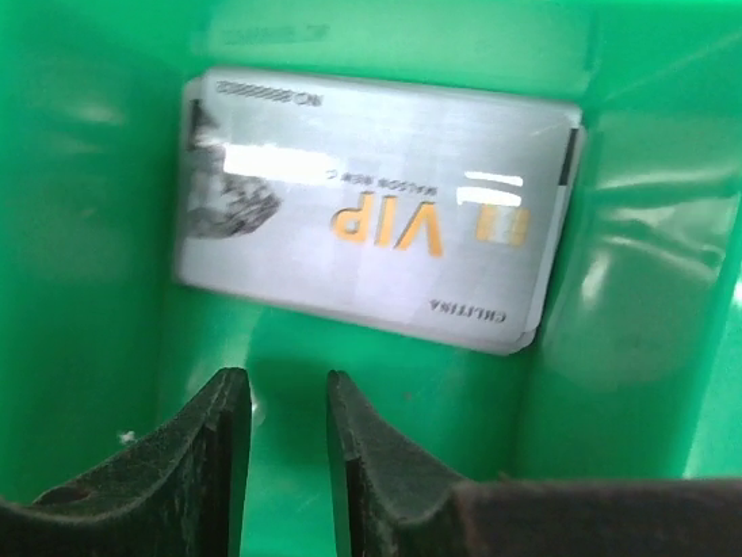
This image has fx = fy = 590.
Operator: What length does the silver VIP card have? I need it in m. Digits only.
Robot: 0.088
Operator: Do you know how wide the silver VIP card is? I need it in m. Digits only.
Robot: 0.056
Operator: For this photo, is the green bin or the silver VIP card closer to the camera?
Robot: green bin
